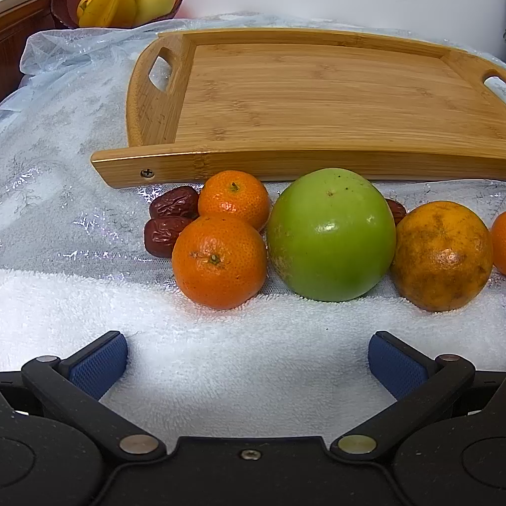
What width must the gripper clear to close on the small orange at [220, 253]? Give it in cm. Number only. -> 3.9
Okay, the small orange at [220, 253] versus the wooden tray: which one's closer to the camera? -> small orange
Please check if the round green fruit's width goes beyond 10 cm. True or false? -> False.
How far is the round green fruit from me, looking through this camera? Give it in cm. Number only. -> 14.2
